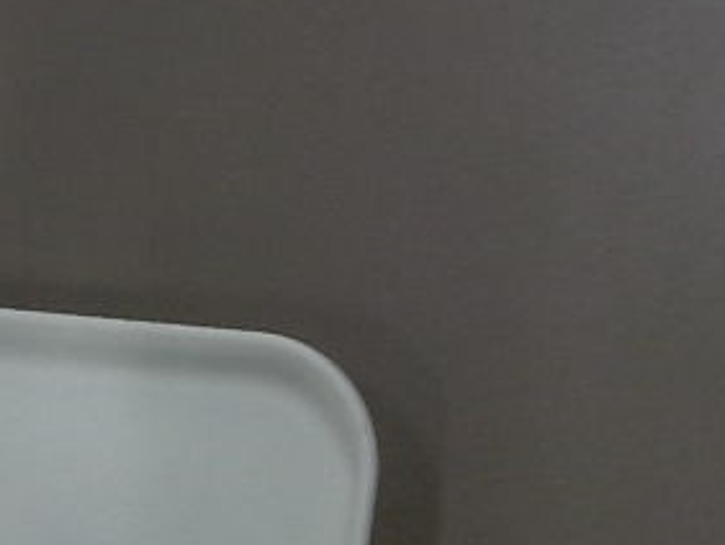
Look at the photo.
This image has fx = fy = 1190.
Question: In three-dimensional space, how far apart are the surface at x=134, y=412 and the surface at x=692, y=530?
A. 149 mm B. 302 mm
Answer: A

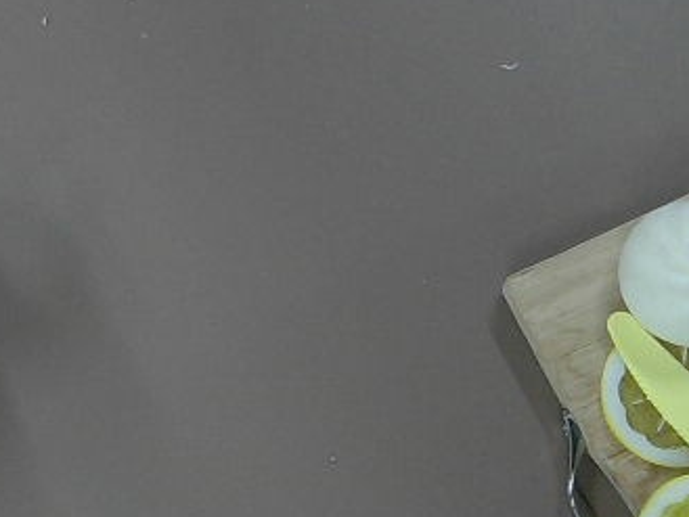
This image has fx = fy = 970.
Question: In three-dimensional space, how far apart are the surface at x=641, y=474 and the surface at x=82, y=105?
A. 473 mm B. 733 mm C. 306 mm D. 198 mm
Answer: C

